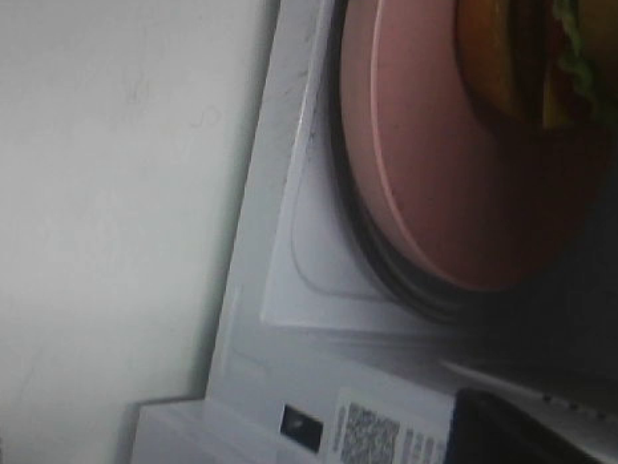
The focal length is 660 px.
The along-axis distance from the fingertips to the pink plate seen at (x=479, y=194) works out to 22.4 cm.
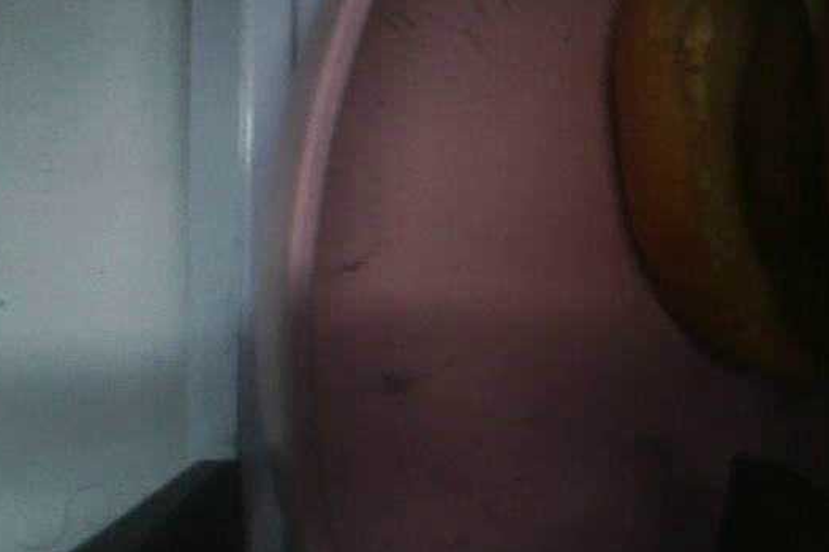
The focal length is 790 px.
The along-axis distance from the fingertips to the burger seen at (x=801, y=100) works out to 3.8 cm.
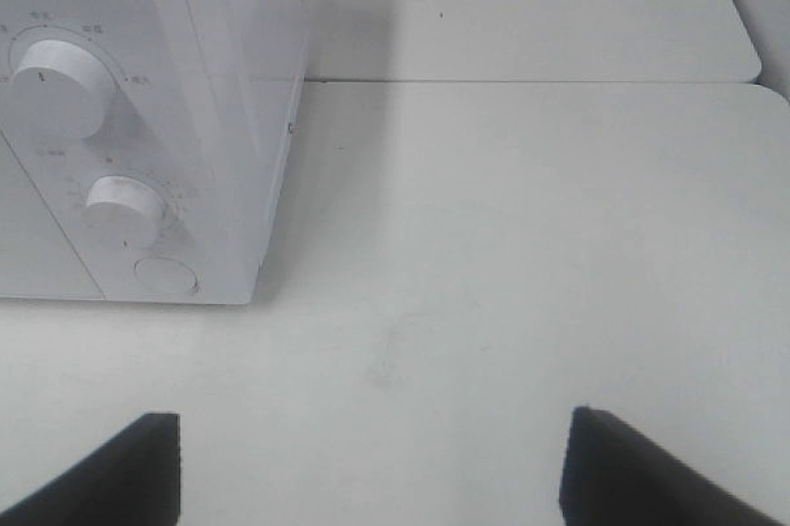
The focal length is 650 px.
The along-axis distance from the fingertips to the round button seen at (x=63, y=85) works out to 17.3 cm.
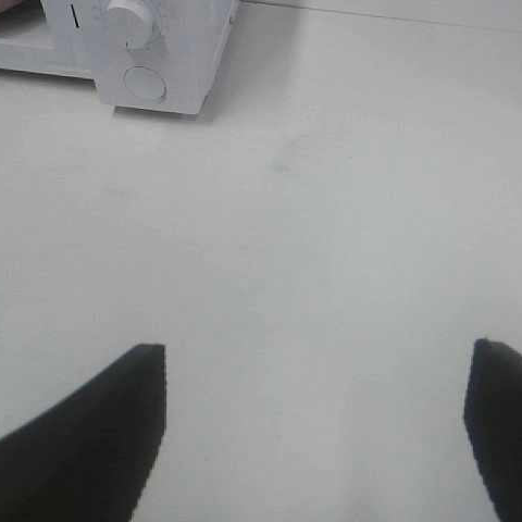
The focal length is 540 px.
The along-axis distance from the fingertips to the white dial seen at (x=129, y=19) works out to 35.4 cm.
